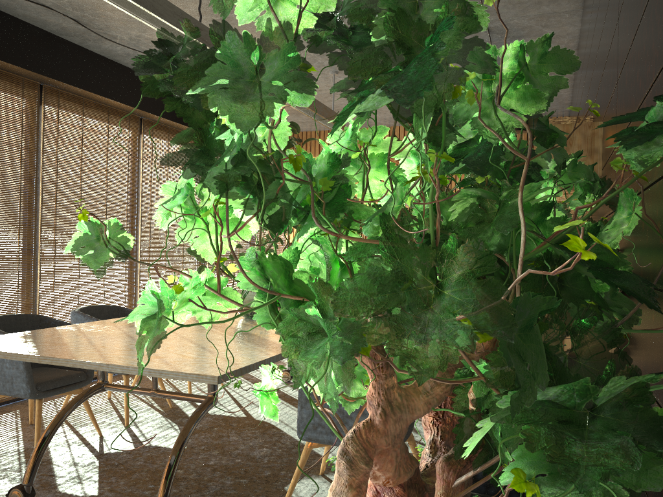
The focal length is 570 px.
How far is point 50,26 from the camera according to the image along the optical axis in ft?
17.3

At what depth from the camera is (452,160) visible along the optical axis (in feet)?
1.73

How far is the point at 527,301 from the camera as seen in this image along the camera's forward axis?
404 millimetres

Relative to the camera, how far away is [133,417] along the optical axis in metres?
5.03

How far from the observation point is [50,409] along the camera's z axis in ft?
17.1

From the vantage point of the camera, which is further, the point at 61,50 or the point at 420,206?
the point at 61,50

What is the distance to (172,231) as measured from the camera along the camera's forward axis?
7.60 m

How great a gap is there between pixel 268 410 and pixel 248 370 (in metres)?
1.46

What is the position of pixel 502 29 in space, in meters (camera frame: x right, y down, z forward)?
(1.51, -1.94, 5.09)

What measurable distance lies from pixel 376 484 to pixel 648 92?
3.71 ft

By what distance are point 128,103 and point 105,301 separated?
2.23 metres

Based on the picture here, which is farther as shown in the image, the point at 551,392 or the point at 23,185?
the point at 23,185

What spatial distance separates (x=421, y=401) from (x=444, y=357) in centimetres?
31

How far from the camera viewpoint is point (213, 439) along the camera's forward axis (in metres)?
4.51

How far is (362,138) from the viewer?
35.5 inches

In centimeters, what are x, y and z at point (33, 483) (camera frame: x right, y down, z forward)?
(-186, 147, 359)

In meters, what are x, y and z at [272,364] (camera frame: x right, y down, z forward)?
(-0.15, 0.29, 1.45)

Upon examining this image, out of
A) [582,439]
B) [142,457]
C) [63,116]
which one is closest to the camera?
[582,439]

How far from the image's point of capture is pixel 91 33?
17.7 ft

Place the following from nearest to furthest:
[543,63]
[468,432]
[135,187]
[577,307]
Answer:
[468,432] < [577,307] < [543,63] < [135,187]

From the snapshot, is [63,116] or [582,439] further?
[63,116]

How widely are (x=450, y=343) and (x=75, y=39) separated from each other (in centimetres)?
619

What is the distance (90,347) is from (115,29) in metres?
3.38
